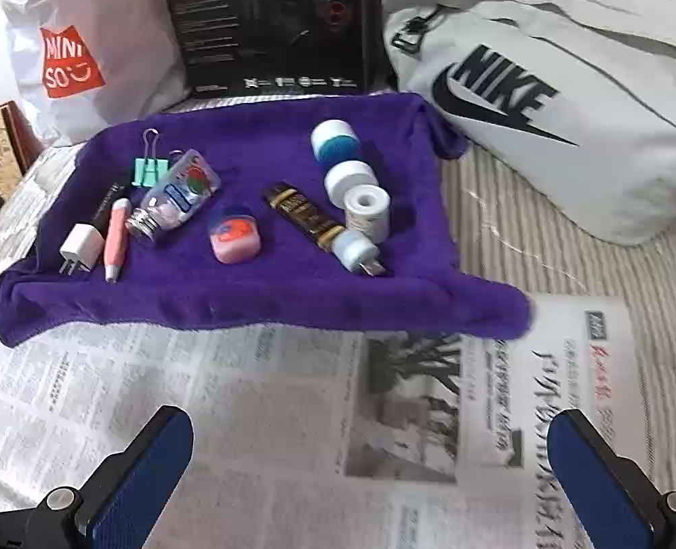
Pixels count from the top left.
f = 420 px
Prompt: how far away is pixel x=232, y=507 from the camera in this shot
No need to be exact. Tell me briefly.
Response: The range from the camera to pixel x=232, y=507 is 19 centimeters.

Prompt: What distance separates pixel x=49, y=320 from the camera? No need to be exact. Use a full sentence.
Response: From where the picture was taken, pixel x=49, y=320 is about 27 centimeters away.

Prompt: distance from camera to pixel x=405, y=410? No need to be exact. Tell me briefly.
Response: Along the camera's viewing axis, pixel x=405, y=410 is 22 centimeters out.

Prompt: Tell me the distance between the camera and pixel x=502, y=490. No need to be exact. Tell me briefly.
Response: The distance between the lens and pixel x=502, y=490 is 18 centimeters.

Prompt: Next: pixel x=91, y=489 or pixel x=283, y=241, which is closer to the camera? Use a full sentence.
Response: Of pixel x=91, y=489 and pixel x=283, y=241, the camera is closer to pixel x=91, y=489.

Prompt: Estimate depth: pixel x=281, y=235. No need to be exact. Use a full sentence.
Response: Relative to the camera, pixel x=281, y=235 sits at a depth of 30 centimeters.

